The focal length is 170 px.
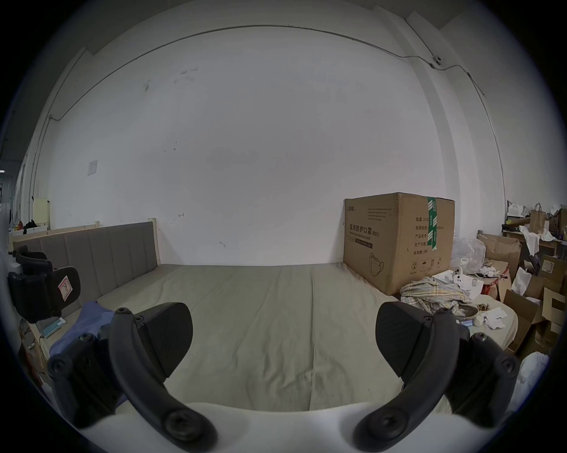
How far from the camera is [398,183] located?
1.240 metres

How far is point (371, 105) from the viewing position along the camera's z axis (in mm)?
1130

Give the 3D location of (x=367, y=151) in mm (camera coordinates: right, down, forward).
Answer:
(699, -631, 1191)

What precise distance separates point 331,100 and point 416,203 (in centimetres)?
110.0

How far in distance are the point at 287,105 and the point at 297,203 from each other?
2.662ft

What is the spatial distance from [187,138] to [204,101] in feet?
1.216

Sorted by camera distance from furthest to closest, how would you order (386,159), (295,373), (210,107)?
(386,159) → (210,107) → (295,373)

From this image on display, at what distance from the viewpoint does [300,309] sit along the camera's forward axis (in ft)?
2.068

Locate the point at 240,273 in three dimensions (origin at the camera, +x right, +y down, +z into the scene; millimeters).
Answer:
(-280, 303, 1050)

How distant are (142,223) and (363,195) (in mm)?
1712

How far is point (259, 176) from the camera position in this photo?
3.823 feet

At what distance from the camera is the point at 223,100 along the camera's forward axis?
1.067 m

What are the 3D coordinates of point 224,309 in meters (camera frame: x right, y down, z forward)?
(-0.242, 0.341, 0.613)

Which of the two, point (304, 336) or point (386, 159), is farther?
point (386, 159)

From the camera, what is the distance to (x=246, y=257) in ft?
3.974

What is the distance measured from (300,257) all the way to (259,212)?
0.458 meters

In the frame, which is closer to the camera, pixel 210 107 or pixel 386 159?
pixel 210 107

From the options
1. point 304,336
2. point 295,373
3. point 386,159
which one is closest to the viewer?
point 295,373

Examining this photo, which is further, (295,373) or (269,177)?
(269,177)

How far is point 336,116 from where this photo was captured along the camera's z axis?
1.141m

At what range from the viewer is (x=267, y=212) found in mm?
1197

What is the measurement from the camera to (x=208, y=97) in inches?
41.34

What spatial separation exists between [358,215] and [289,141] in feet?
2.401
